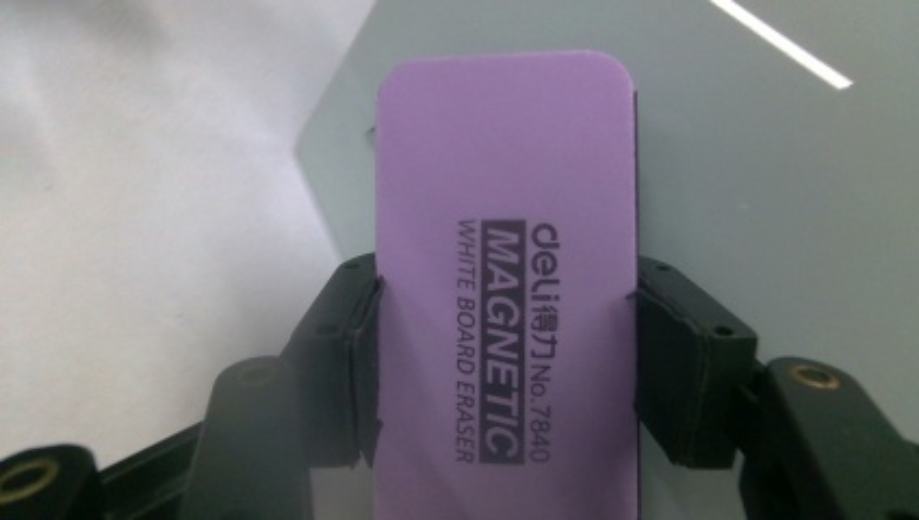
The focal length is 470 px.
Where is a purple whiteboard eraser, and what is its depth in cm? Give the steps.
Location: (508, 443)
Edges: (386, 286), (636, 286)
Apparent size = 636 − 386 = 250 px
Actual size ≈ 4.5 cm
Distance = focal length × actual size / apparent size = 470 × 4.5 / 250 = 8.5 cm
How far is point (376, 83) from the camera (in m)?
0.169
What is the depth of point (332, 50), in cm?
26.3
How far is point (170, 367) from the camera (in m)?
0.140
